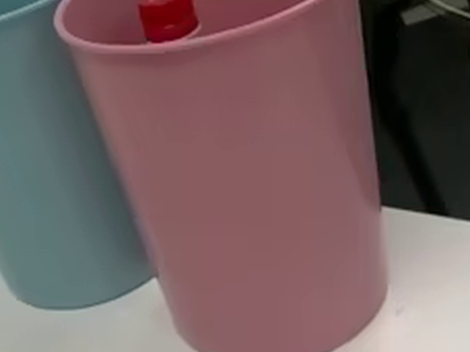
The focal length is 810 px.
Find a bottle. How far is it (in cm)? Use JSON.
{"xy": [168, 15], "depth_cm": 44.2}
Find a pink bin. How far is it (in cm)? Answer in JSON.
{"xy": [254, 184], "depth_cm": 41.5}
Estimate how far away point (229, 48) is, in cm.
36.6
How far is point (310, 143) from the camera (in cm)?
41.0
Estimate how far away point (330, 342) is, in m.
0.495
